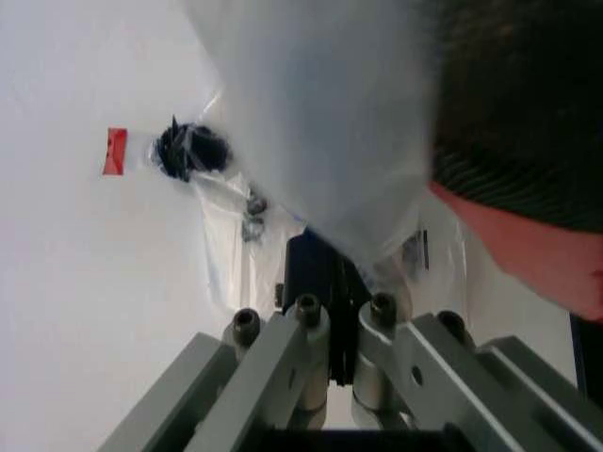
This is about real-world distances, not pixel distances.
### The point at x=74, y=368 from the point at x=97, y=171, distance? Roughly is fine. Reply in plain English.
~182 mm

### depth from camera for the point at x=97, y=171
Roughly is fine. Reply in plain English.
Roughly 394 mm from the viewpoint.

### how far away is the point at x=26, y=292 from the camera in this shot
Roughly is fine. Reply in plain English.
366 mm from the camera.

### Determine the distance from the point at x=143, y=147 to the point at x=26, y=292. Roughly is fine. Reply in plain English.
My estimate is 188 mm.

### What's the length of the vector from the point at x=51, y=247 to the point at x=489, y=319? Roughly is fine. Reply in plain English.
Close to 569 mm.

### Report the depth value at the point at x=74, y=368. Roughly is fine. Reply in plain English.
Around 359 mm.

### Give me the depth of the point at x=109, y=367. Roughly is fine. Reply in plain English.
Roughly 363 mm from the viewpoint.

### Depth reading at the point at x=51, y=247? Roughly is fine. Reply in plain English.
Approximately 376 mm.

